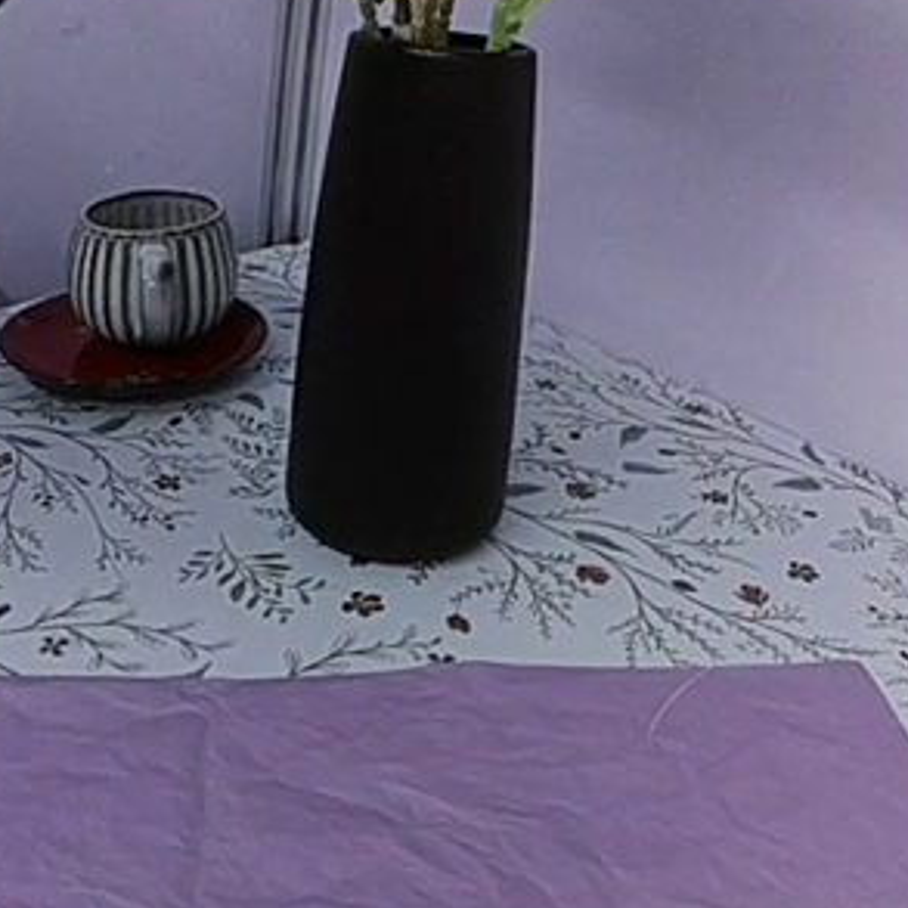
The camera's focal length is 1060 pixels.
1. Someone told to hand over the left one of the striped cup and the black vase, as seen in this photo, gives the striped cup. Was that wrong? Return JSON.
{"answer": "no"}
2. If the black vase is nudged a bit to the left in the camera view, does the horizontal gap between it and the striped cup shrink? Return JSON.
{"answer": "yes"}
